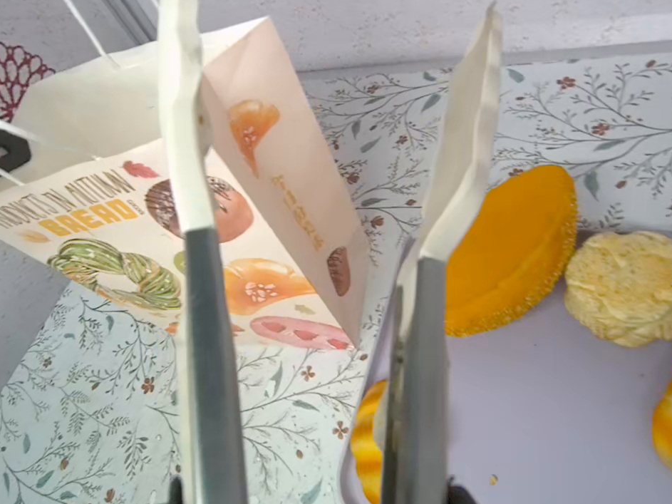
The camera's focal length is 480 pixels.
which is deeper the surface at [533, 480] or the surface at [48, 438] The surface at [48, 438].
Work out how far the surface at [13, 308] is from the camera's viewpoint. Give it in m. 0.681 m.
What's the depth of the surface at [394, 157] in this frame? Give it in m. 0.569 m.
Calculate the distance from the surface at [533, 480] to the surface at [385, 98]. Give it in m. 0.448 m.
